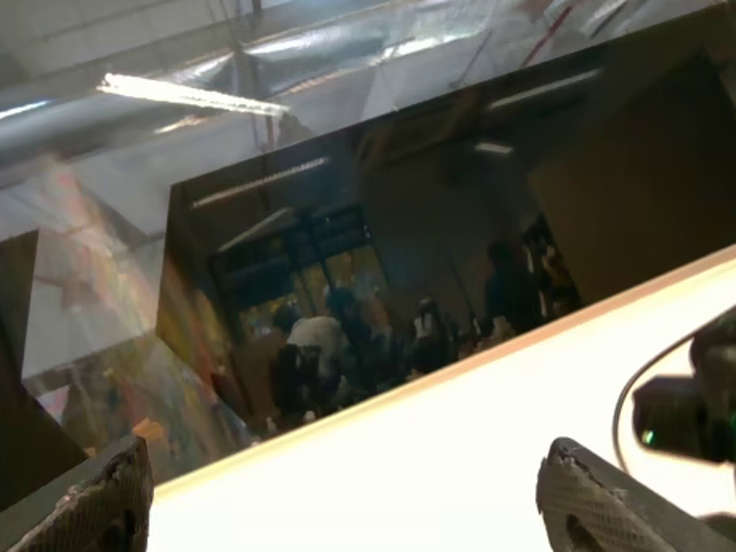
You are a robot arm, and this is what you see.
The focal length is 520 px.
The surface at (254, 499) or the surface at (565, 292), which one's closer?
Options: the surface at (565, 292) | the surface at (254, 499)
the surface at (254, 499)

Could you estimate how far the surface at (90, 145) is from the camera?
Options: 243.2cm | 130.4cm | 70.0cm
243.2cm

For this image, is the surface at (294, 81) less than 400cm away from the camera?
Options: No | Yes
Yes

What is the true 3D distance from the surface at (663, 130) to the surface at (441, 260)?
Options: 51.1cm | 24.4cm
51.1cm

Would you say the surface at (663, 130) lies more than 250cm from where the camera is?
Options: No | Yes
No

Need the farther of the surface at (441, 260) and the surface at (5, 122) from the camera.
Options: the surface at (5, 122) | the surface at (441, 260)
the surface at (5, 122)

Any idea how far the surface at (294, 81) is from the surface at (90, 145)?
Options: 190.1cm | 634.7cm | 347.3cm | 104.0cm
104.0cm

